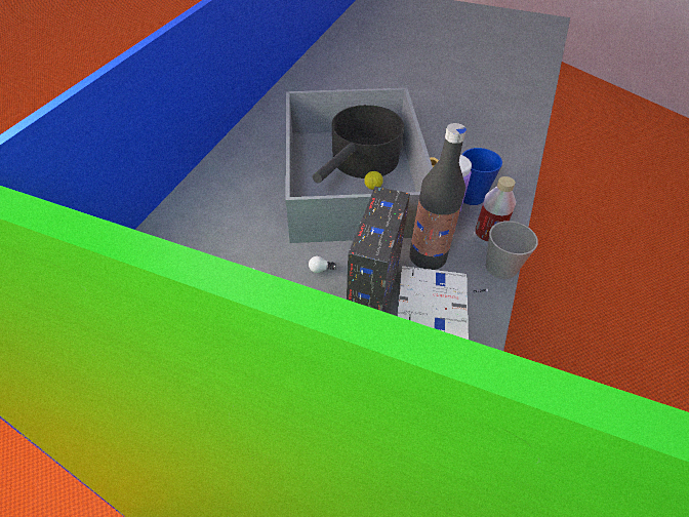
Tell me the distance from the camera to the pot seen at x=364, y=131. (Unit: m) 1.24 m.
How far does the book seen at x=435, y=300 sit from the cup seen at x=511, y=242, in m? 0.21 m.
Could you estimate how far the point at x=364, y=68 is from the camera, in m? 1.51 m.
am i right that the point at x=435, y=150 is further from camera than the cup seen at x=511, y=242
Yes or no? Yes.
How far does the camera sit from the book seen at x=435, y=300, in m? 0.89 m.
